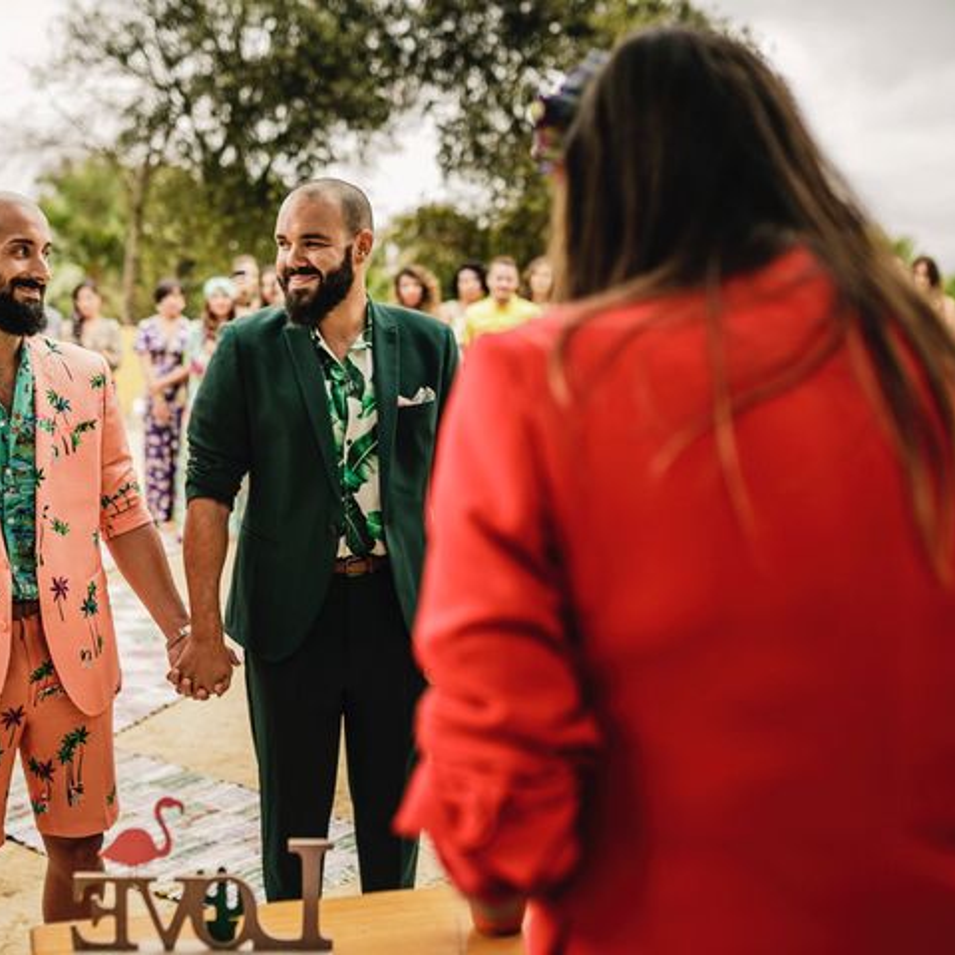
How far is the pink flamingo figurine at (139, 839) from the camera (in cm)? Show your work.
Edge pixels: (105, 862), (181, 800)
Physical size ≈ 16.6 cm
Apparent size = √((181 - 105)² + (862 - 800)²) = 98 px
Focal length ≈ 1130 px
Distance from the camera = focal length · physical size / apparent size = 1130 · 16.6 / 98 = 191.4 cm
